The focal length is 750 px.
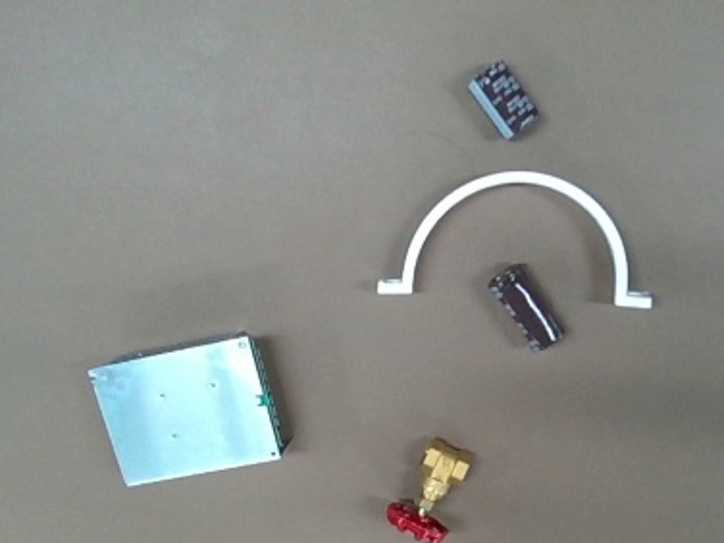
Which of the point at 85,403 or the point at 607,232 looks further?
the point at 85,403

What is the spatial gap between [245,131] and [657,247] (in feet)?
1.03

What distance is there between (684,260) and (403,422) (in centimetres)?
24.5

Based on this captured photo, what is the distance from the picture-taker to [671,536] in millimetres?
570

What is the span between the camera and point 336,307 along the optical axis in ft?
1.90

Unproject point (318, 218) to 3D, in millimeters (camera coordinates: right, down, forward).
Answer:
(-32, -39, 571)

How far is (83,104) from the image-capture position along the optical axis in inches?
22.87

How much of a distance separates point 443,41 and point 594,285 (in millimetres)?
207

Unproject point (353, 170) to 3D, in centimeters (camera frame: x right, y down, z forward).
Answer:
(-0.6, -7.3, 56.3)

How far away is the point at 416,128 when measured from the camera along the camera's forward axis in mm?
553

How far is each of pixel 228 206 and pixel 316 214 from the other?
6.8 centimetres

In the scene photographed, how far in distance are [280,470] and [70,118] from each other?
31.7cm

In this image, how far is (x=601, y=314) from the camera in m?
0.55

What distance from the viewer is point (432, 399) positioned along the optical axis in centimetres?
57.9

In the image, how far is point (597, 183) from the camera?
541mm

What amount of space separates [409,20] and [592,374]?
0.29 meters

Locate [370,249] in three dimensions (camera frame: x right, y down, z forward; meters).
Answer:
(0.007, -0.016, 0.569)

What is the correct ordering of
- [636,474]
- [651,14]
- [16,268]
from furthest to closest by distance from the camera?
[16,268], [636,474], [651,14]

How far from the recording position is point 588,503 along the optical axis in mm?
574

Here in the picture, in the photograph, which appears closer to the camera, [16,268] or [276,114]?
[276,114]

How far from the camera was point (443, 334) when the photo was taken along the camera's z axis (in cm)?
57.1

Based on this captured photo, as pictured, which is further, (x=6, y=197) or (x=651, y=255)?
(x=6, y=197)

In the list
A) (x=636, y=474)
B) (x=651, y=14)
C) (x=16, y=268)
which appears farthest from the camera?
(x=16, y=268)
